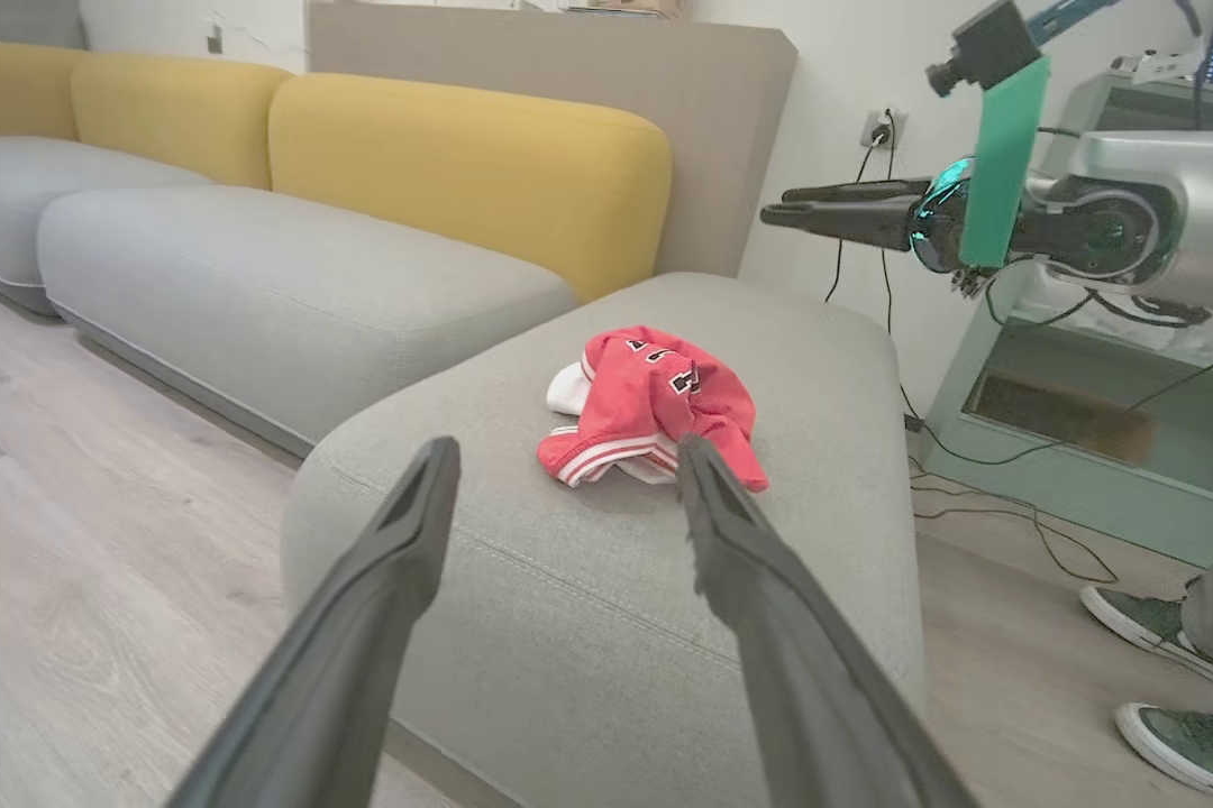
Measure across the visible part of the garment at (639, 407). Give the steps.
Real span ≈ 18.8 cm
Opposite edges: (550, 405), (754, 410)
Apparent span = √((754 − 550)² + (410 − 405)²) = 204 px
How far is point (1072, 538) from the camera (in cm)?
117.3
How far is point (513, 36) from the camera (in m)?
1.44
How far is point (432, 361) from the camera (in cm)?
79.9
